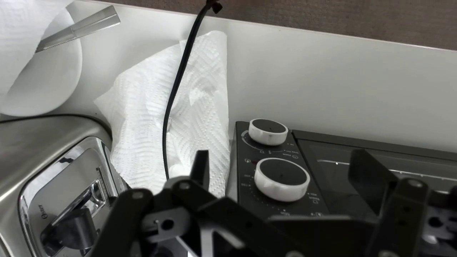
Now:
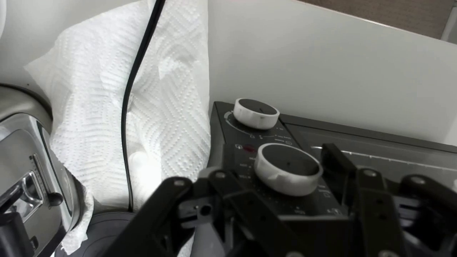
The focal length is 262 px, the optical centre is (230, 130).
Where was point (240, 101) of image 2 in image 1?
[254, 122]
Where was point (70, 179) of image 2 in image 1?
[124, 186]
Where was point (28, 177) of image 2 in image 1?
[95, 183]
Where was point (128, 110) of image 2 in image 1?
[167, 131]
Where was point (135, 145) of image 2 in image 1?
[173, 158]
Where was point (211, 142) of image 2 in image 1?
[230, 156]
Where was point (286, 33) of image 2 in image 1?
[299, 59]
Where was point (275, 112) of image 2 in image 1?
[283, 130]
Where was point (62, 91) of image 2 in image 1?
[119, 119]
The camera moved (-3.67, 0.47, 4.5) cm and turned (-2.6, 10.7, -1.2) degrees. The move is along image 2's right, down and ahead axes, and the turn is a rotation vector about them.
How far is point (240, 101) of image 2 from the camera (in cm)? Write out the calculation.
Same point in image 1: (254, 122)
Lens distortion: small
Corrected for the turn = (254, 122) rotated by (2.6, -10.7, 1.2) degrees = (205, 110)
Parallax in x = 205 - 240 = -35 px
Pixels from centre = 205 - 230 = -25 px
Depth = (focal length · move right - pixels from centre · move ahead) / parallax = (262 · (-3.67) - (-25) · 4.5) / (-35) = (-961.54 - (-112.5)) / (-35) = -849.04 / (-35) = 24.3 cm
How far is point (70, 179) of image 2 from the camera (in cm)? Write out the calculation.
Same point in image 1: (124, 186)
Lens distortion: small
Corrected for the turn = (124, 186) rotated by (2.6, -10.7, 1.2) degrees = (62, 176)
Parallax in x = 62 - 70 = -8 px, too small to triangulate
Estimated depth ≈ 27.3 cm
